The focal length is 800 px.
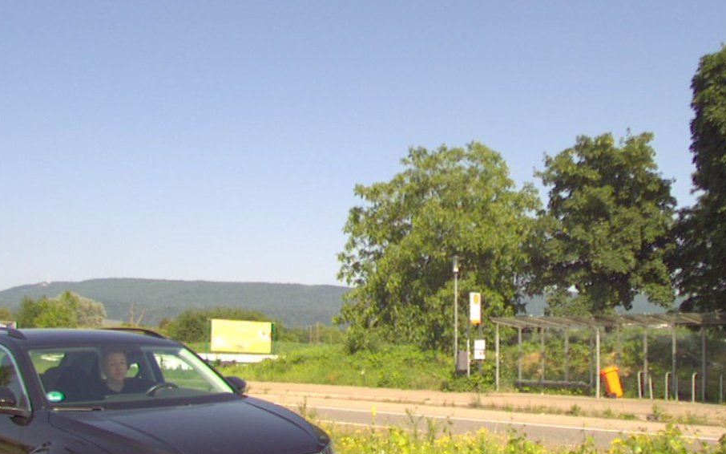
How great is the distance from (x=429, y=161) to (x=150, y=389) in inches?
1170

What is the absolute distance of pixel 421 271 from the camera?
3739 cm

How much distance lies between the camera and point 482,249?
33.1 metres

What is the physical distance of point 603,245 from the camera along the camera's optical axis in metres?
31.6

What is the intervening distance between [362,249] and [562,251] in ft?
32.4

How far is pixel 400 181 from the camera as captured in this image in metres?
35.7

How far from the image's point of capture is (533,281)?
33643 millimetres

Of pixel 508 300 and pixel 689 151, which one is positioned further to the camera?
pixel 508 300

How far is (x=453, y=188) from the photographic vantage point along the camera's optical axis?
3499cm

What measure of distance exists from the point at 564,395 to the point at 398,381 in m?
6.22

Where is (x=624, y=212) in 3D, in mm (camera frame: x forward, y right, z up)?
(32101, 10589, 539)

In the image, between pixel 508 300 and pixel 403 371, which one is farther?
pixel 508 300

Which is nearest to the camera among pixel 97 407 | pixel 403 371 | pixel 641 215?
pixel 97 407

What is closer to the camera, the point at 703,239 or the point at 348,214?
the point at 703,239

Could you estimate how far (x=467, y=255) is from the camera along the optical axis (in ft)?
111

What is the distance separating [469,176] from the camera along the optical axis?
3787cm

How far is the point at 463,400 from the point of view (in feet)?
81.7

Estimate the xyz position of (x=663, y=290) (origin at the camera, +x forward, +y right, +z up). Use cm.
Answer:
(3109, 1191, -243)

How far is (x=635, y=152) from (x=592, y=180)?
202 cm

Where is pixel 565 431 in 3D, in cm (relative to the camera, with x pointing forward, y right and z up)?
(1578, 413, -404)

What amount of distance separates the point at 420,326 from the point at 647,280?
10.7m

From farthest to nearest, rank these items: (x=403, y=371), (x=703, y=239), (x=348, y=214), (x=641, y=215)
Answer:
(x=348, y=214) > (x=703, y=239) > (x=641, y=215) > (x=403, y=371)

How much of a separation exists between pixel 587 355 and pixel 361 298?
10.5 m
